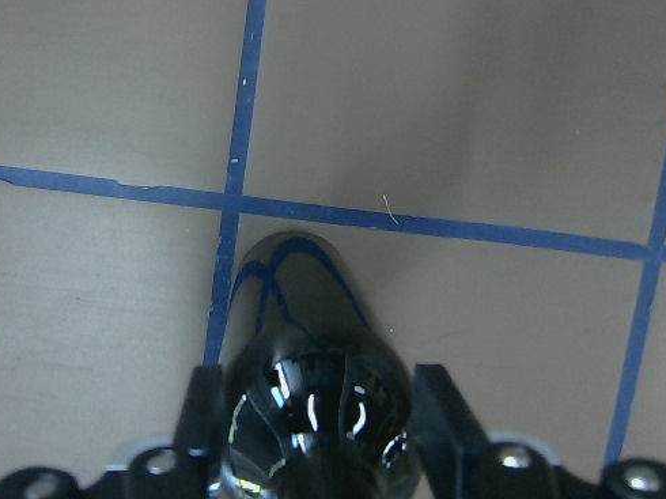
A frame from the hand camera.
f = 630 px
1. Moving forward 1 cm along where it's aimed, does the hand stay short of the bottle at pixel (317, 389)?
Yes.
